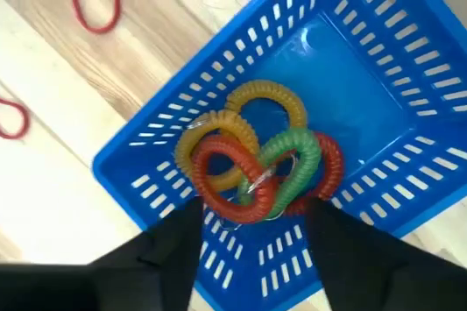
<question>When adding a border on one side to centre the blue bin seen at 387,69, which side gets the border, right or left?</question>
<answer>Right.</answer>
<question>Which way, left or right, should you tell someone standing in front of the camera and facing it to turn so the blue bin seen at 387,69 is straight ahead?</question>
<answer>Left.</answer>
